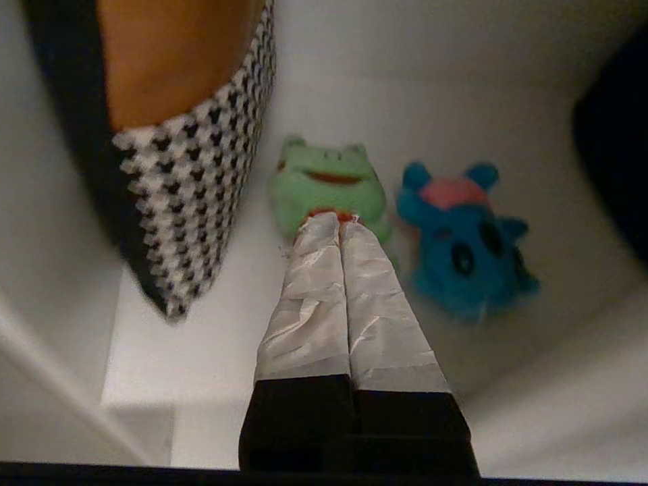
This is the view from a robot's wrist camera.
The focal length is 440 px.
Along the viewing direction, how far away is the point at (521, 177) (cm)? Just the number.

60.5

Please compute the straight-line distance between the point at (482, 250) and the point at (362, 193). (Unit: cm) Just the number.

13.0

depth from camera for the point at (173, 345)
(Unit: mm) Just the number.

394

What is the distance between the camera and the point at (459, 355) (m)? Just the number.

0.428

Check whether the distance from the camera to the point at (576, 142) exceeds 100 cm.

no

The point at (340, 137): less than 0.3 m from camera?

no

